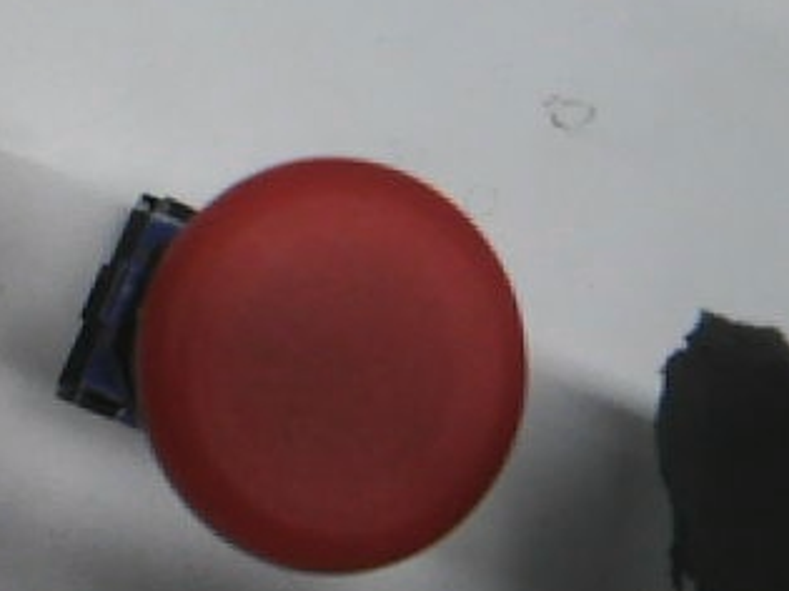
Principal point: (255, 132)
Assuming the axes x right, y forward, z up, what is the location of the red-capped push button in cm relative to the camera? (0.7, 11.4, -2.0)
